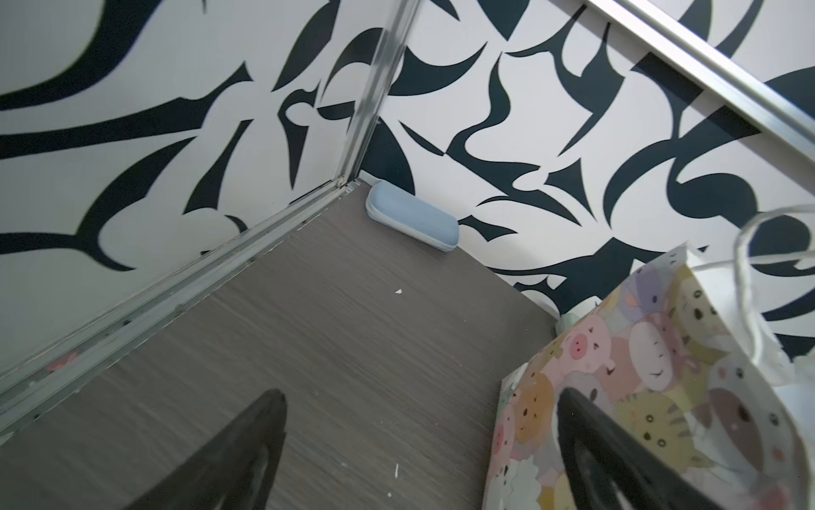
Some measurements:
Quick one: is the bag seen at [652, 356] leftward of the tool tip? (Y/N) N
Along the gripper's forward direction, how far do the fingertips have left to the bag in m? 0.083 metres
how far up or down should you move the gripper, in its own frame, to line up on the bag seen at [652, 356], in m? down 0.070 metres
